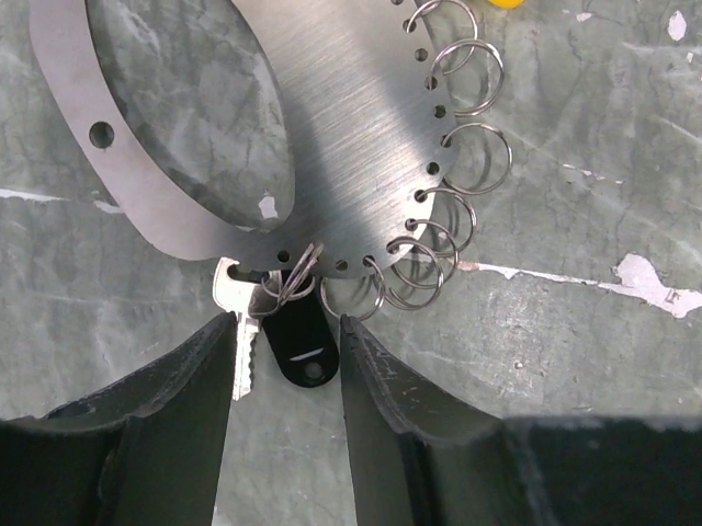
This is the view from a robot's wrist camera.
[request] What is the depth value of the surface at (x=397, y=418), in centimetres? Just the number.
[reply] 7.2
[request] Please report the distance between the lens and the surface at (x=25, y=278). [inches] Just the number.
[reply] 6.4
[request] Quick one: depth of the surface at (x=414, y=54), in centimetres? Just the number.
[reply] 15.5
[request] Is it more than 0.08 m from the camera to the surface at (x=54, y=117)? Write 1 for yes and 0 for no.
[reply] 1
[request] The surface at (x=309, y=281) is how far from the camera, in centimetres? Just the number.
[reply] 16.1
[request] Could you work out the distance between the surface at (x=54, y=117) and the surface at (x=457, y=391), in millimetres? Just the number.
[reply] 173
